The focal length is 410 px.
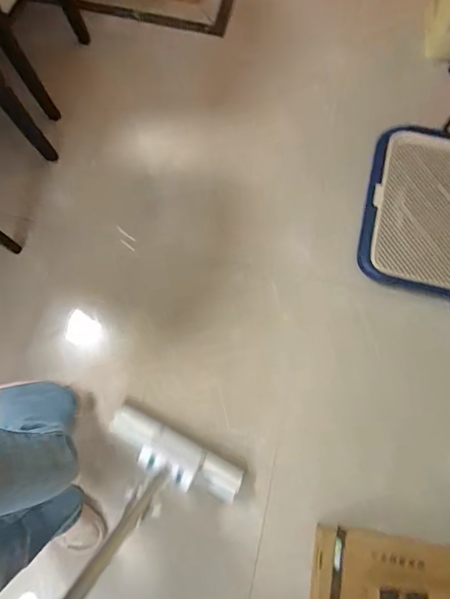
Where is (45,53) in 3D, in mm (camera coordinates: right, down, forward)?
(-714, -978, 1708)

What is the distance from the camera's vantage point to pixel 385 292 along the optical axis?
131.5 centimetres

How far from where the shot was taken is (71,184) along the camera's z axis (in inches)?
62.63

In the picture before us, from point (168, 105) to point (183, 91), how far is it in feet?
0.288

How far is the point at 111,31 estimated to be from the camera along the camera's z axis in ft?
5.511

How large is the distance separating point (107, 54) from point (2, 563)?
174.5 centimetres

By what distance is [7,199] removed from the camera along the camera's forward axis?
5.069 ft

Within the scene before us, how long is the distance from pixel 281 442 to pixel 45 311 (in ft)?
2.845

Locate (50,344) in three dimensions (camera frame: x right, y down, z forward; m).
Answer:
(-0.555, 0.146, 1.307)

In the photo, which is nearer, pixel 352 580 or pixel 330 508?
pixel 352 580

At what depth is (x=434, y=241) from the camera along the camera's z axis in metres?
1.294

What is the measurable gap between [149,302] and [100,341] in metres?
0.206

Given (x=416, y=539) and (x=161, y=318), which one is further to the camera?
(x=161, y=318)

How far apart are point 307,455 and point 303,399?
17.5cm

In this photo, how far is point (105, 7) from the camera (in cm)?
165.9

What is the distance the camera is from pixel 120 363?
4.282 feet

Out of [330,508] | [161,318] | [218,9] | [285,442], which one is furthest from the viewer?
[218,9]

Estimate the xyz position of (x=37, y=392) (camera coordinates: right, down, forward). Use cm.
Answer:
(-47.8, 23.9, 104.3)

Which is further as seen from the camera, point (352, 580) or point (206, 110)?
point (206, 110)

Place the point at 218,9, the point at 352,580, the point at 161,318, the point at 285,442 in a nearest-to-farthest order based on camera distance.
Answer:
1. the point at 352,580
2. the point at 285,442
3. the point at 161,318
4. the point at 218,9

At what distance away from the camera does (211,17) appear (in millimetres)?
1622

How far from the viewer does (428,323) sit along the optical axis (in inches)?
50.59

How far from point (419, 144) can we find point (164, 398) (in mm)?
1209
